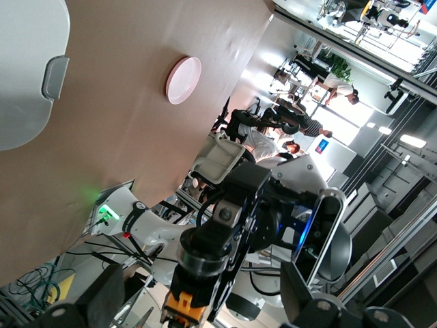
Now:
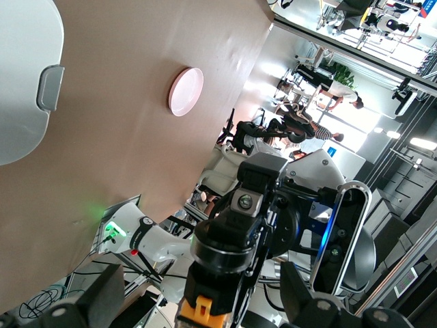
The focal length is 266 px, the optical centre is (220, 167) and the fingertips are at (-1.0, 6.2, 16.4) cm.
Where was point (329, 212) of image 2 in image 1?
[309, 213]
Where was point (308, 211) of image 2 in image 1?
[291, 210]
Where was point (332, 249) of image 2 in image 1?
[308, 248]
